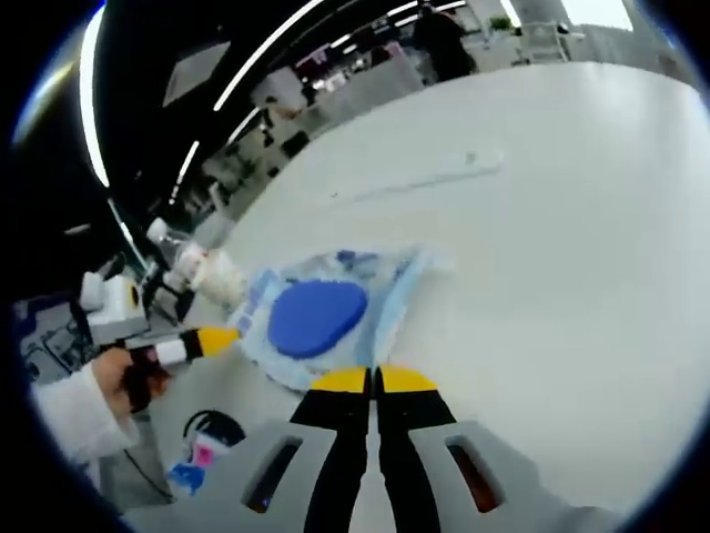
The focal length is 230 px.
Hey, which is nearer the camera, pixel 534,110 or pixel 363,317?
pixel 363,317
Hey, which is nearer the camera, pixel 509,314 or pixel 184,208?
pixel 509,314
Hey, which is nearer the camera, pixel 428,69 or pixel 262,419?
pixel 262,419
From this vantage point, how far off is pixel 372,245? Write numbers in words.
twenty-two centimetres
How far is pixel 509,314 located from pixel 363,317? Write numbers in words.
ten centimetres
